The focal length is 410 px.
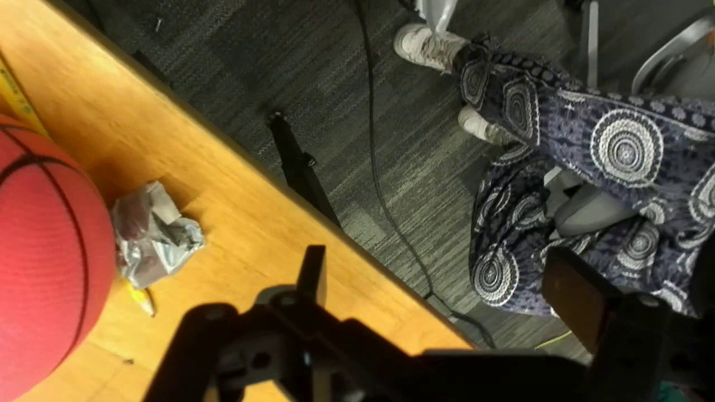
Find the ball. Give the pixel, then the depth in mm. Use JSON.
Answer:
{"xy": [48, 250], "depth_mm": 158}

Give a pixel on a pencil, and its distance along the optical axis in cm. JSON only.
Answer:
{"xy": [139, 298], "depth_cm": 23.7}

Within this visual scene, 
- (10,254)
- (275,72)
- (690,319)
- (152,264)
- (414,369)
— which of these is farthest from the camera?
(275,72)

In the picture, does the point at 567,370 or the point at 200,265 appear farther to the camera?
the point at 200,265

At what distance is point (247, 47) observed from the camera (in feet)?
3.569

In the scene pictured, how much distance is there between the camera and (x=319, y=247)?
0.502 feet

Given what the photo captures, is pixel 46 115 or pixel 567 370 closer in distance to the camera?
pixel 567 370

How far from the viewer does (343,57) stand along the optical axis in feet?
3.770

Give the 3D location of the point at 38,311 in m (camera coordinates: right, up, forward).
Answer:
(-0.121, -0.041, 0.154)

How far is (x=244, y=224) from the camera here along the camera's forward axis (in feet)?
0.781

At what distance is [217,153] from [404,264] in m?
1.309

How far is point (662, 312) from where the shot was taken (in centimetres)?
11.2

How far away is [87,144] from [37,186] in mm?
49

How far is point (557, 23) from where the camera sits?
48.15 inches

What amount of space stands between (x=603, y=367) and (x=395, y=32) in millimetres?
1192

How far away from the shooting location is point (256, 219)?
239 millimetres

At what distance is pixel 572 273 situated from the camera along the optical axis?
14.1 cm

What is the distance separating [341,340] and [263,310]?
0.107 feet

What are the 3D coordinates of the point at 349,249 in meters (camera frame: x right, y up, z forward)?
(-0.006, -0.029, 0.262)
